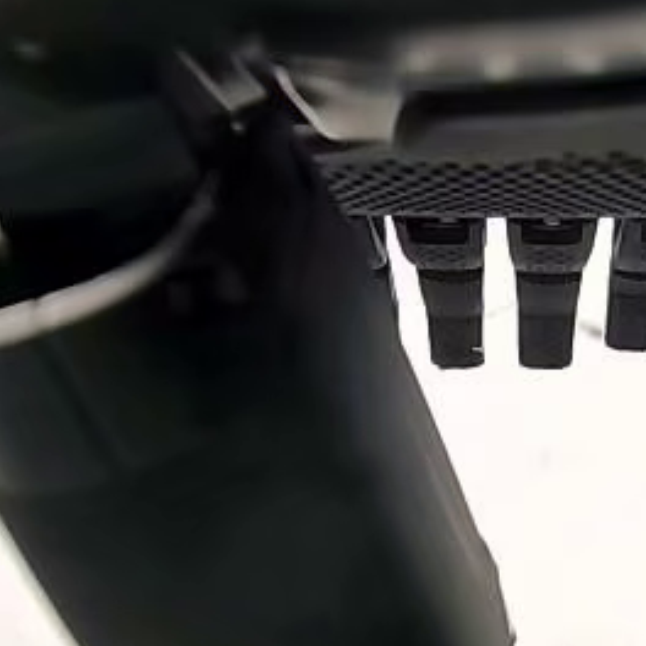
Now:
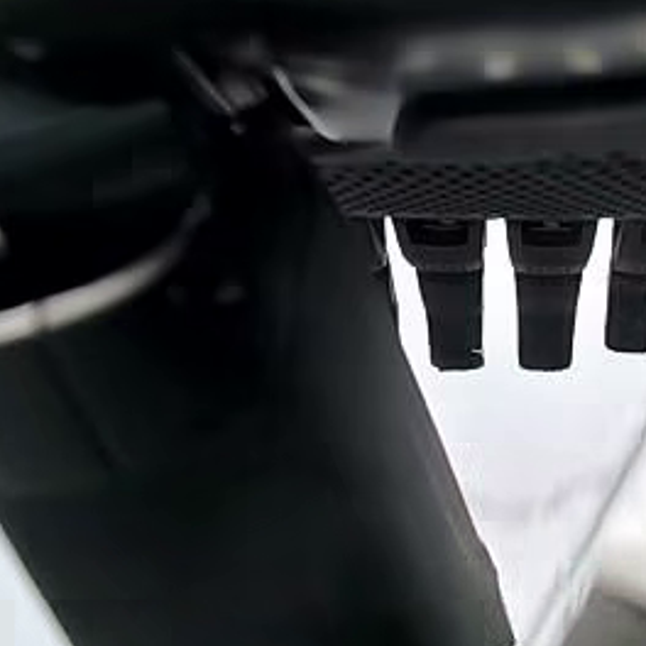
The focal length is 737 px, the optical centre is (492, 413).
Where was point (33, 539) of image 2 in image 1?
on the gripper
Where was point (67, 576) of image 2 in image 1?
on the gripper
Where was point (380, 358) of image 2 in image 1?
on the gripper
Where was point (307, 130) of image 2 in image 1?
on the gripper
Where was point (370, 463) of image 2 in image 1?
on the gripper
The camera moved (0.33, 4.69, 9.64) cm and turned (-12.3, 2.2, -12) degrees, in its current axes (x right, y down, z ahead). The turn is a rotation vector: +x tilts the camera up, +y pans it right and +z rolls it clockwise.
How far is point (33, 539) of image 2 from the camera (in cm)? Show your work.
In image 1: it moves with the camera, so can't triangulate
Depth ≈ 5.6 cm
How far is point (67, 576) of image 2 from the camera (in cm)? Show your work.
In image 1: it moves with the camera, so can't triangulate
Depth ≈ 5.7 cm
